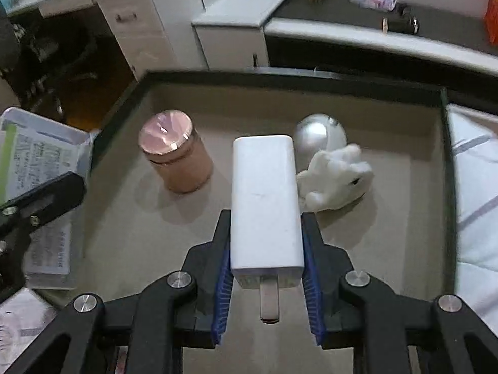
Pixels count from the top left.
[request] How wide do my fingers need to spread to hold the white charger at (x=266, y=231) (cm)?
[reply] 2.3 cm.
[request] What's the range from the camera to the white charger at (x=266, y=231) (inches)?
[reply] 3.8 in.
